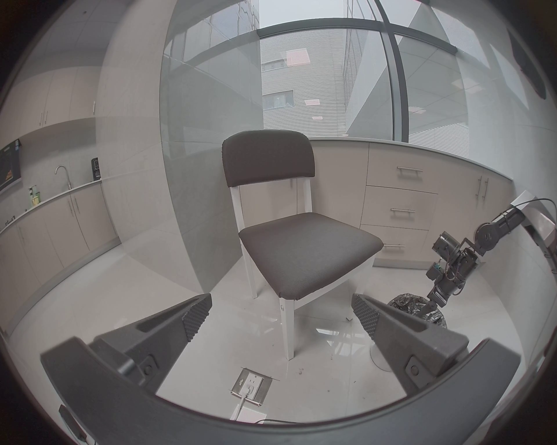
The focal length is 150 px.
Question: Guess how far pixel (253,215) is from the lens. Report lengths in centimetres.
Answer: 98.7 centimetres

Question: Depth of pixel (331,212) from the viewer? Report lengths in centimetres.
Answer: 82.9 centimetres

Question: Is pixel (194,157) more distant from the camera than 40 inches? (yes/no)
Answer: No

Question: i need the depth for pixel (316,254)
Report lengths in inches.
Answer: 14.6 inches

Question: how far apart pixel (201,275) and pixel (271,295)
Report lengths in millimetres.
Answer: 392 millimetres

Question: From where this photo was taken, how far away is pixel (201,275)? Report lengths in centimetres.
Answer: 72.6 centimetres

